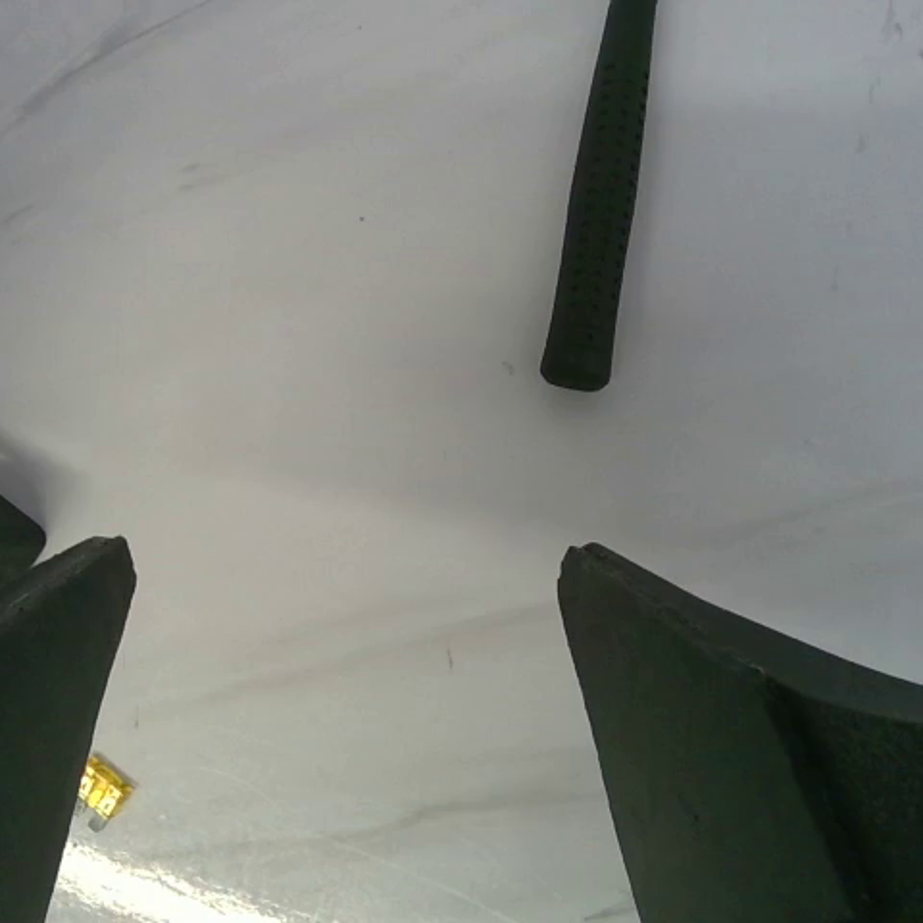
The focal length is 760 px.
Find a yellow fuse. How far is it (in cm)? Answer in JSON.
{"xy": [108, 789], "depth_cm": 25.3}
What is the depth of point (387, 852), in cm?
22.8
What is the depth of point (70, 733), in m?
0.119
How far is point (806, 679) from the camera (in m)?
0.080
